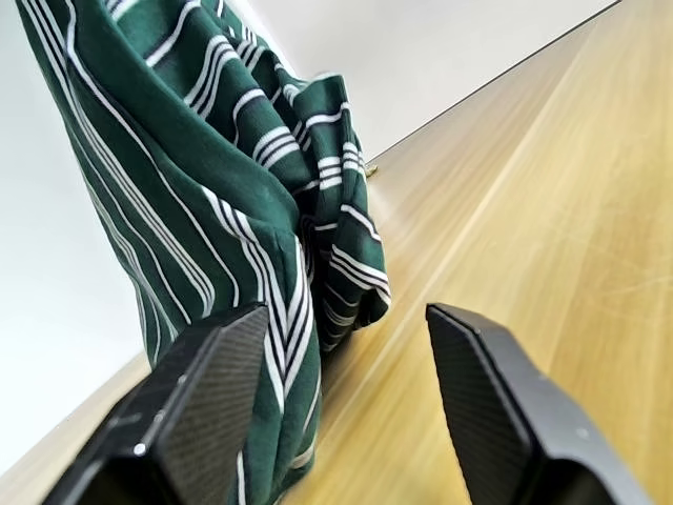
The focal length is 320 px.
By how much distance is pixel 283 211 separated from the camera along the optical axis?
120 millimetres

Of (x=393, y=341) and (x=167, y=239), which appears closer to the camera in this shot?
(x=167, y=239)

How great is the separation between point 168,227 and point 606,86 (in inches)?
13.99

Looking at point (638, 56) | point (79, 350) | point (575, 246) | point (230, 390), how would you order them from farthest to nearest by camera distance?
point (79, 350), point (638, 56), point (575, 246), point (230, 390)

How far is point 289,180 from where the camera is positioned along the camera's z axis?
0.124 m

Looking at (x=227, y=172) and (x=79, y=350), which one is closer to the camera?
(x=227, y=172)

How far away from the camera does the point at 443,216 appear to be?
0.891 feet

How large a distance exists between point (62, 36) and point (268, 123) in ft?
0.229

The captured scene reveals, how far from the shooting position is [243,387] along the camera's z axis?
0.082 meters

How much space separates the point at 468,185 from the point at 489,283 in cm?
15.5

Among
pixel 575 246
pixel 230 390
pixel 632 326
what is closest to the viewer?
pixel 230 390

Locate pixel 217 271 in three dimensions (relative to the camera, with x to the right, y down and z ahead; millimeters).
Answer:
(-48, -1, 123)

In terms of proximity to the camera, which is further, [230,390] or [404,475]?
[404,475]

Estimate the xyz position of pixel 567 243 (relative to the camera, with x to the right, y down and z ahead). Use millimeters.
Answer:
(110, -15, 155)

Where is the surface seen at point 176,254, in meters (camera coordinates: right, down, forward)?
(-0.065, -0.008, 0.127)

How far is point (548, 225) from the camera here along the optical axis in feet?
0.570

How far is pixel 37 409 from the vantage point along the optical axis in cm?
52.1

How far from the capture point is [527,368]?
6.2 cm

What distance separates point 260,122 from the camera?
12.0 cm

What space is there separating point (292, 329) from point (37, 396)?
2.168 feet

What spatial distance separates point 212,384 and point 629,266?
15.3cm

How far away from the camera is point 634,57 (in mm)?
277

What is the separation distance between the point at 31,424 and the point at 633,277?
77.4cm
